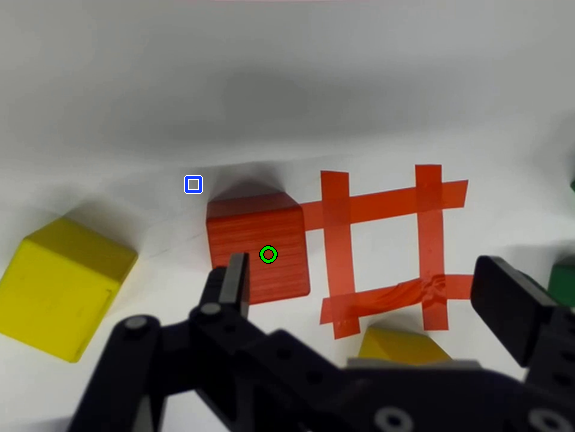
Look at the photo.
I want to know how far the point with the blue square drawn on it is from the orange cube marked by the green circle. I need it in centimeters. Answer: 7.1
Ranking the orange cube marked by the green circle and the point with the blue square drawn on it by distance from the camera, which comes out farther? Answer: point with the blue square drawn on it
